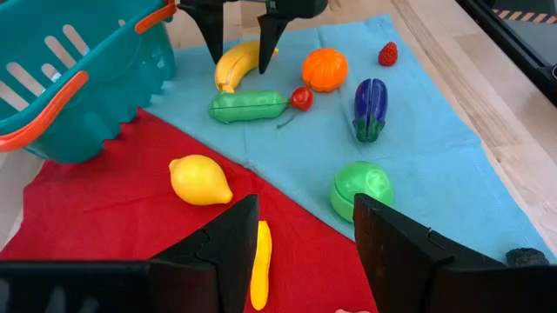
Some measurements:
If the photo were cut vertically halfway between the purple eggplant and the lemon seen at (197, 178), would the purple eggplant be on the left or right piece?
right
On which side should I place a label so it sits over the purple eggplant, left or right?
right
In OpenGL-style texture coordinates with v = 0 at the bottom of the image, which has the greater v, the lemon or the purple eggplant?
the purple eggplant
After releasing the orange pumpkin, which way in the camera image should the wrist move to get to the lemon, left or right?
left
